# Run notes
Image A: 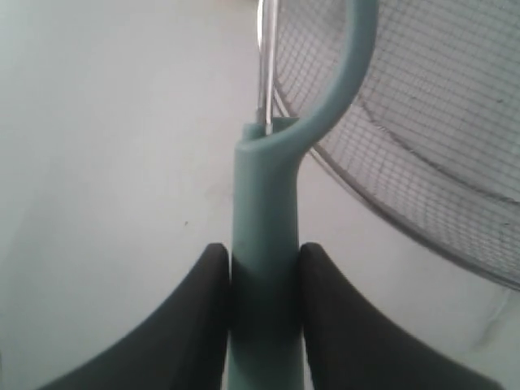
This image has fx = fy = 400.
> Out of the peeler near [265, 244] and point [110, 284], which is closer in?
In the depth comparison of the peeler near [265, 244] and point [110, 284], the closer one is the peeler near [265, 244].
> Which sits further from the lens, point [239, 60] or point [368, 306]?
Seen from the camera, of point [368, 306] and point [239, 60] the further one is point [239, 60].
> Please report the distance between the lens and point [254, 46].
Along the camera's viewing axis, point [254, 46] is 272 mm out.
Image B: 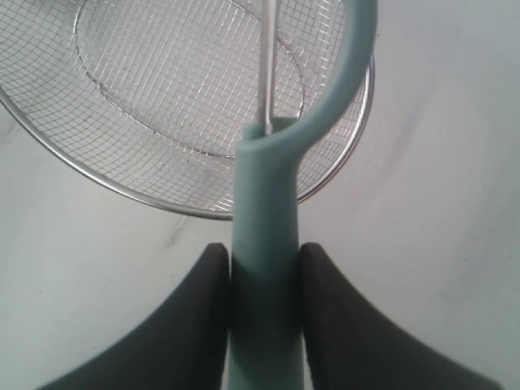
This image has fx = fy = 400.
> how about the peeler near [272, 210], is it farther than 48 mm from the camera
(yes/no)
Yes.
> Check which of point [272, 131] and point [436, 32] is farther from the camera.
When point [272, 131] and point [436, 32] are compared by camera distance, the farther is point [436, 32].
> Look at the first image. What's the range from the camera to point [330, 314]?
The camera sees point [330, 314] at a depth of 78 mm.
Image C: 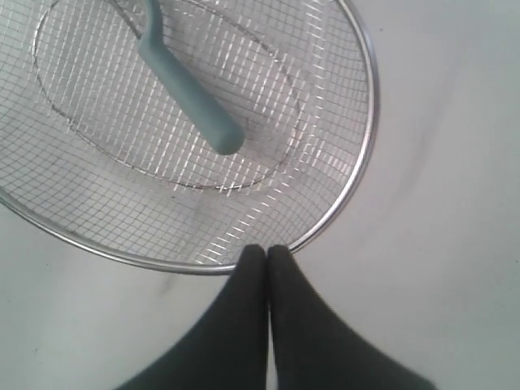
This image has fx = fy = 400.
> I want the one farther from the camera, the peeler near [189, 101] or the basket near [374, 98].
Comparing the peeler near [189, 101] with the basket near [374, 98], the object at greater depth is the peeler.
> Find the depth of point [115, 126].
In camera coordinates, point [115, 126] has a depth of 306 mm.
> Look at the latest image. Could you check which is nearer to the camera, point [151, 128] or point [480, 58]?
For point [151, 128] versus point [480, 58], closer to the camera is point [480, 58].
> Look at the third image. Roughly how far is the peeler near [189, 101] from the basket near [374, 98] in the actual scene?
Between the peeler near [189, 101] and the basket near [374, 98], the distance is 124 mm.
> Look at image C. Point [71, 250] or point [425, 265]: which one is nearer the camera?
Between point [71, 250] and point [425, 265], the one that comes first in depth is point [425, 265].
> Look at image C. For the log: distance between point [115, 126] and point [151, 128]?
The actual distance between point [115, 126] and point [151, 128] is close to 29 mm.
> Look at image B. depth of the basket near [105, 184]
From the lens, the basket near [105, 184] is about 286 mm away.
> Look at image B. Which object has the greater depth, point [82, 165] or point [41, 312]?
From the camera's viewpoint, the farther of point [82, 165] and point [41, 312] is point [41, 312].
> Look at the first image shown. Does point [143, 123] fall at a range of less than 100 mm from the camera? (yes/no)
No.
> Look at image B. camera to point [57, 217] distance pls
The distance between the lens and point [57, 217] is 360 mm.
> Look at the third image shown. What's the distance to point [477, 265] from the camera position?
The z-distance from the camera to point [477, 265] is 272 mm.
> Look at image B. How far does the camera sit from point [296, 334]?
The distance between the lens and point [296, 334] is 107 mm.
